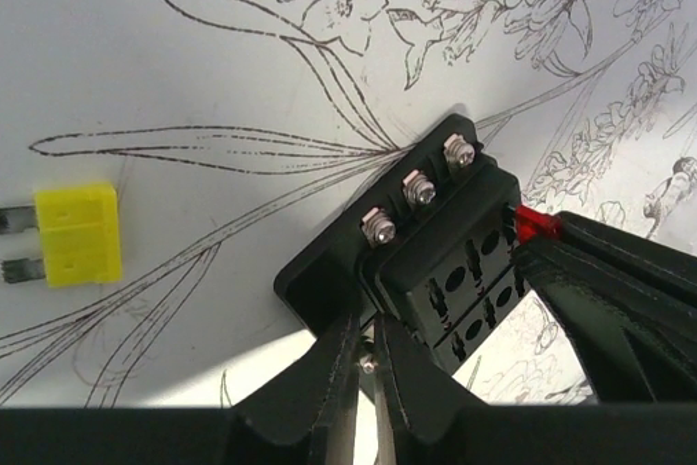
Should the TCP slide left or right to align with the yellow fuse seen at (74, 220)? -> left
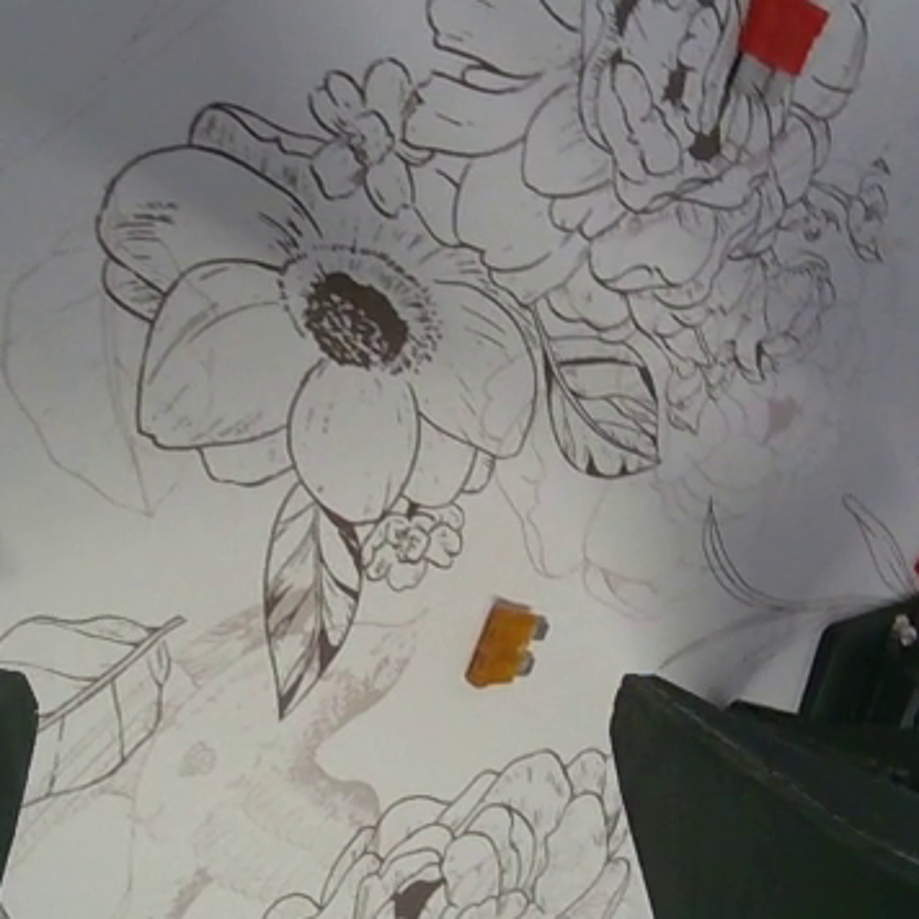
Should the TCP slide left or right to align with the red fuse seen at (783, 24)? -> right
